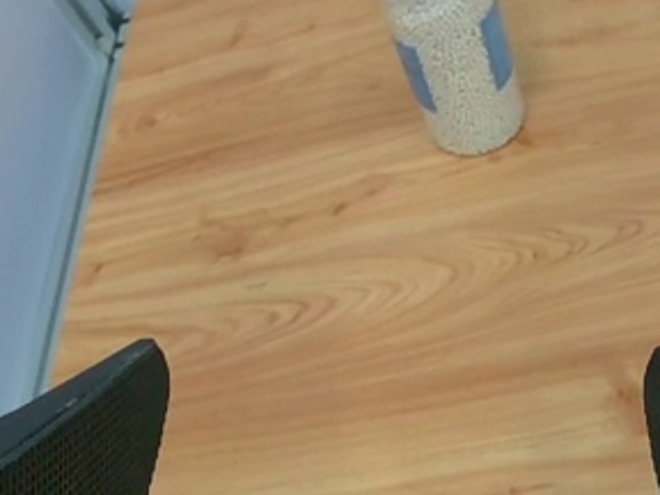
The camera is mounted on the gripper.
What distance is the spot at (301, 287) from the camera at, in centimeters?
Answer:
About 50.9 cm.
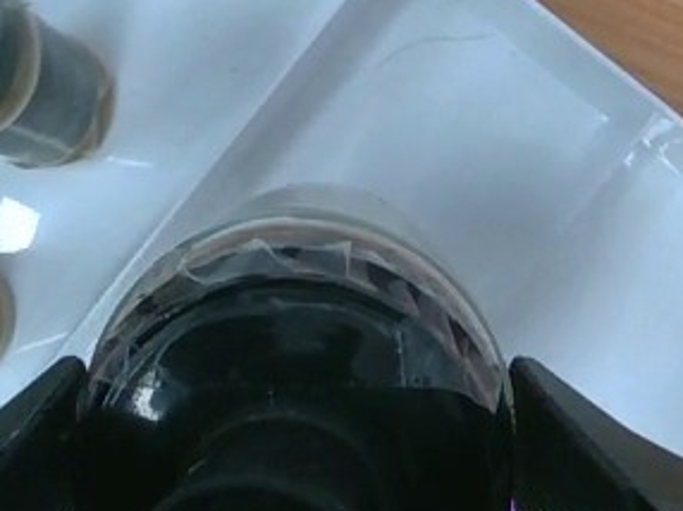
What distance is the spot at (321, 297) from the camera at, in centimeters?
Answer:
About 11.2 cm.
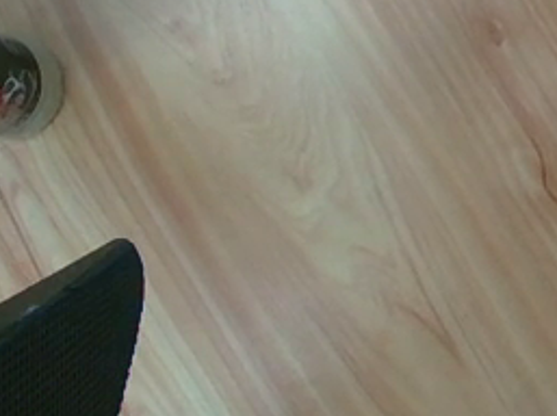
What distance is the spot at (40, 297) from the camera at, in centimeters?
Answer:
About 12.0 cm.
